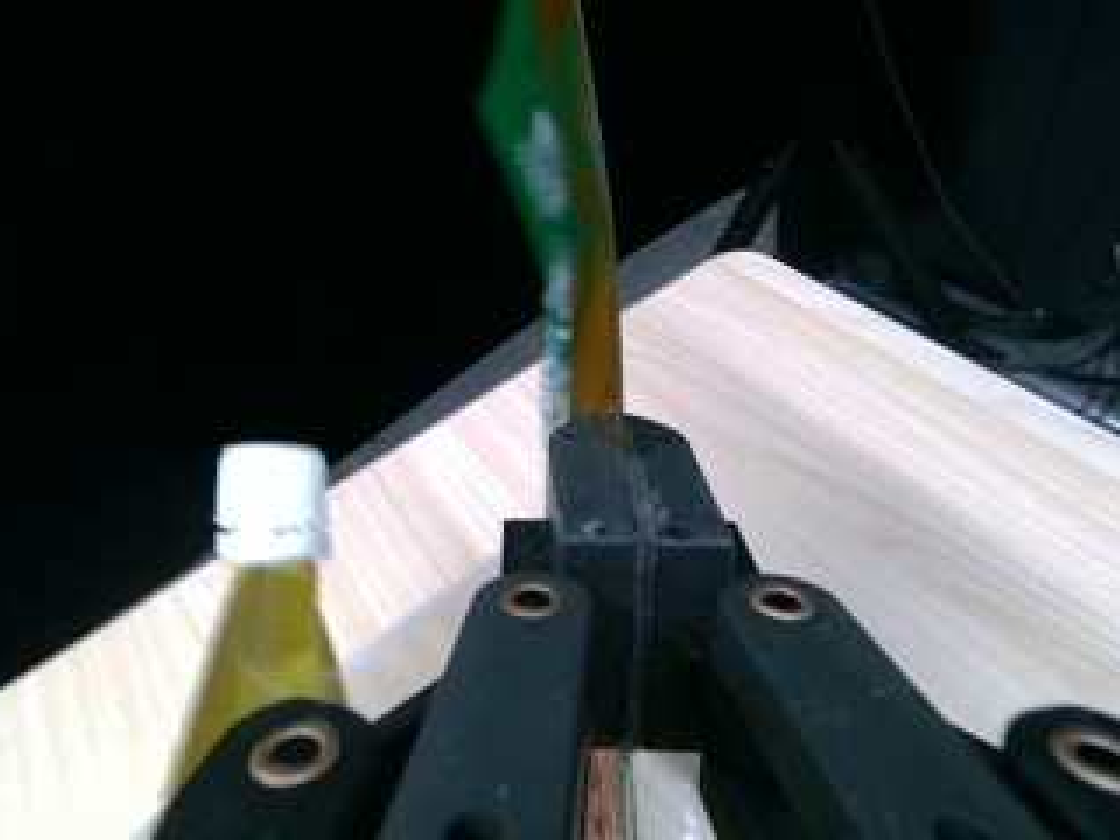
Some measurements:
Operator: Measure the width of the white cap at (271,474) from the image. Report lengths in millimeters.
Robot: roughly 19 millimeters
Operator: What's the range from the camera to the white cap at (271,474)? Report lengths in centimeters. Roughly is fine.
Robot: roughly 14 centimeters
